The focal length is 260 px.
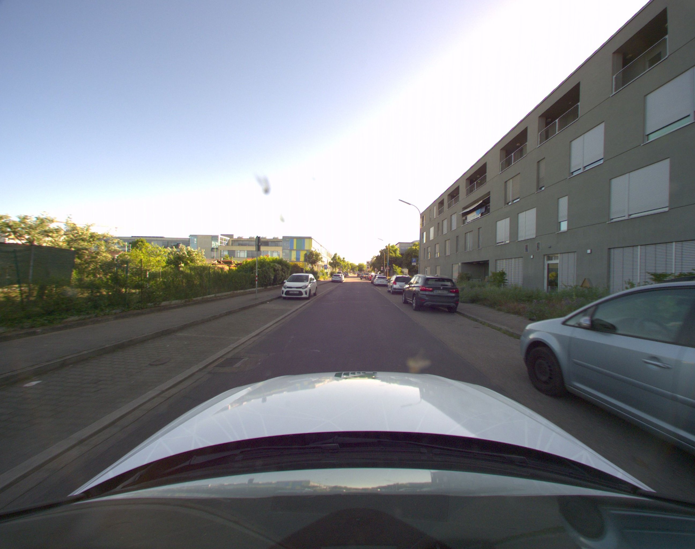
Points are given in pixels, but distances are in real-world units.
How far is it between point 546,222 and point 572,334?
69.5ft

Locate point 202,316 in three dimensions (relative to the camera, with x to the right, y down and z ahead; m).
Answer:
(-4.70, 1.33, 8.15)

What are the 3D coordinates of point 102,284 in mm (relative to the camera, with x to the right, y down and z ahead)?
(-6593, 285, 6856)

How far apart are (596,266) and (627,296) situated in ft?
57.5

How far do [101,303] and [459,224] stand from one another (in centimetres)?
3773

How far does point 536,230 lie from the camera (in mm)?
21115

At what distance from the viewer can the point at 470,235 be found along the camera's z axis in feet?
110

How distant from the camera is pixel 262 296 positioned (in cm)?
1475

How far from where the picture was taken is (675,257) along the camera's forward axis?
11.9 m

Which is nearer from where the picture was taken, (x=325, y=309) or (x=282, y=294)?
(x=325, y=309)

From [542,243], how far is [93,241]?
26.0m

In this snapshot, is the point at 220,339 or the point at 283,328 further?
the point at 283,328

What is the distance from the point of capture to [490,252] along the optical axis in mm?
28215

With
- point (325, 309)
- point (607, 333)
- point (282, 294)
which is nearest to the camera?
point (607, 333)

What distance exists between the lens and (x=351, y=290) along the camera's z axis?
2401 centimetres

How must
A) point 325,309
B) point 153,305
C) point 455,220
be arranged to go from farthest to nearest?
1. point 455,220
2. point 325,309
3. point 153,305

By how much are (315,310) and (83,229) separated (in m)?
8.27

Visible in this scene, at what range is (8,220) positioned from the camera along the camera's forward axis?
6896 millimetres

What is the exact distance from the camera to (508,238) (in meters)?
25.0

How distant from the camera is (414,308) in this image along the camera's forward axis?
1129 centimetres

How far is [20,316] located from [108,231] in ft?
13.8

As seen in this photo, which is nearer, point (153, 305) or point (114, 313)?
point (114, 313)

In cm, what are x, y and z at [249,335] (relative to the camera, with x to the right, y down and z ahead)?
(-259, 156, 654)
